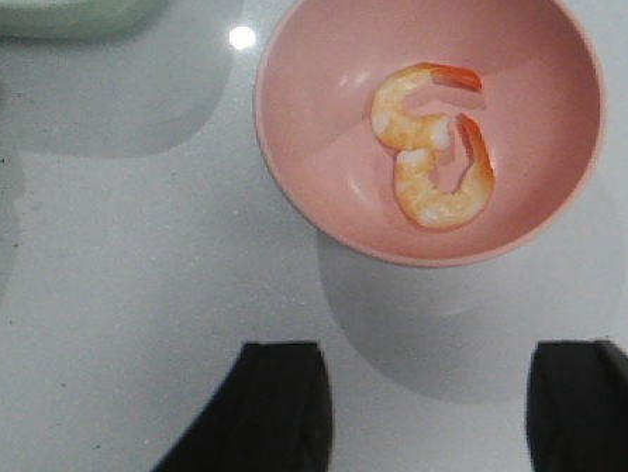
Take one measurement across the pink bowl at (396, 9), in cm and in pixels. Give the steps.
Actual size ≈ 13.5 cm
Opposite edges: (255, 107), (603, 107)
Size in the image = 603 - 255 = 348 px
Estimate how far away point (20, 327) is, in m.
0.295
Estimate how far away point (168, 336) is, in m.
0.296
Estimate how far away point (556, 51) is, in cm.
29.2
